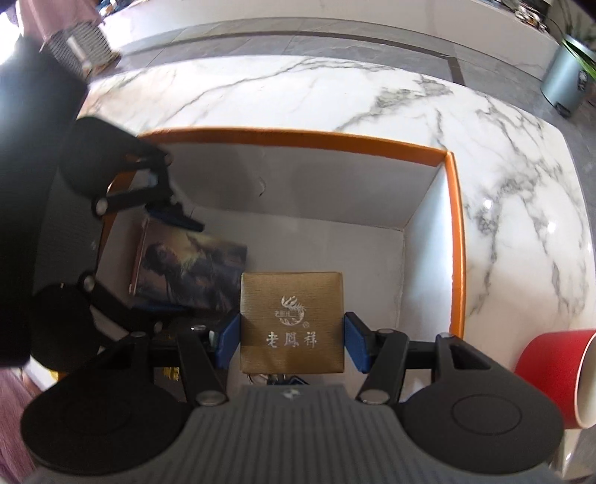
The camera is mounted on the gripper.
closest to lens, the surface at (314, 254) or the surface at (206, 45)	The surface at (314, 254)
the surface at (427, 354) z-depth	8.1 centimeters
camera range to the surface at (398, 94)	30.2 centimeters
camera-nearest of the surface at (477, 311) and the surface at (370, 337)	The surface at (370, 337)
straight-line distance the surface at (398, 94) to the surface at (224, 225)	27.6 centimeters
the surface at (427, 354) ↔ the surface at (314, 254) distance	16.2 centimeters
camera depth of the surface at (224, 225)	25.8 centimeters
